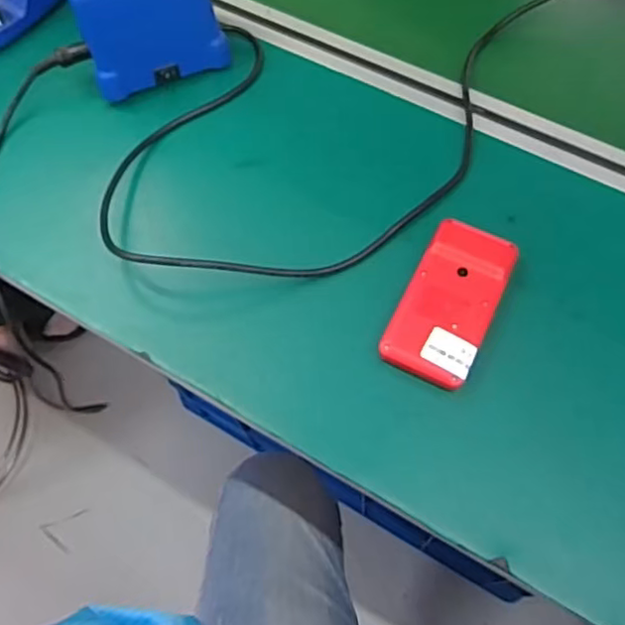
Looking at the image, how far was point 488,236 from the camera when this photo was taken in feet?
1.558

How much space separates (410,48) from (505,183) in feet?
1.675

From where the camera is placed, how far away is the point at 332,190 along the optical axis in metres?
0.530

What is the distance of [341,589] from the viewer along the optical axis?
0.647 m

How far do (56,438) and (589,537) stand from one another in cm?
99.4

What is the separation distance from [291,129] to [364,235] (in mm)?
125

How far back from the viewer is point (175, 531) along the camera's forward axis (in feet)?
3.713

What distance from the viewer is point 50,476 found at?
46.60 inches

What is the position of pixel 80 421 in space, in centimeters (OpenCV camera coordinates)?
(-39.8, 18.4, 118.3)

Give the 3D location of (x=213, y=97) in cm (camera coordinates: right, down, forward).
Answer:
(-8.7, -19.1, 57.1)

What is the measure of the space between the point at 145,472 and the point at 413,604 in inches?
19.29

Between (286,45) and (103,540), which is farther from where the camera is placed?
(103,540)

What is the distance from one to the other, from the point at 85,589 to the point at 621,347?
3.249 feet

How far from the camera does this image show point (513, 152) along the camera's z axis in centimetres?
52.4

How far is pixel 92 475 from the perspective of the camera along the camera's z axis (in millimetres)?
1175

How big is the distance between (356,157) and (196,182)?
0.437 feet

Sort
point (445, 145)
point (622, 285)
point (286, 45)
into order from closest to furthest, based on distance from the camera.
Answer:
point (622, 285)
point (445, 145)
point (286, 45)

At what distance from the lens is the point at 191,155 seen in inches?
21.35

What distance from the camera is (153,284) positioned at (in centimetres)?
51.0

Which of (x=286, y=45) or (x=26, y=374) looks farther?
(x=26, y=374)

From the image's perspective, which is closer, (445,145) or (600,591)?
(600,591)

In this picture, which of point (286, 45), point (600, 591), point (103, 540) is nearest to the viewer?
point (600, 591)

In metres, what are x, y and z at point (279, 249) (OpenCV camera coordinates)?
(-0.025, -0.050, 0.505)
